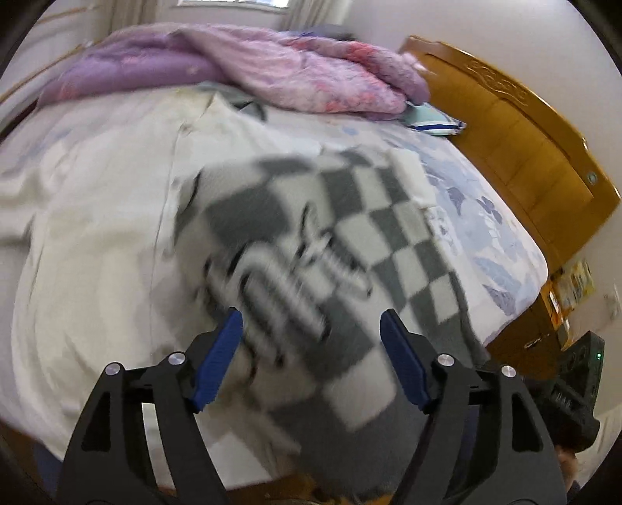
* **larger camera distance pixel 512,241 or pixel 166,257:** pixel 512,241
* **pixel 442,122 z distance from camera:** 35.9 inches
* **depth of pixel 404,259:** 8.0 inches
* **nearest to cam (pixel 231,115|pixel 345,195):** pixel 345,195
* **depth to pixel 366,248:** 7.1 inches
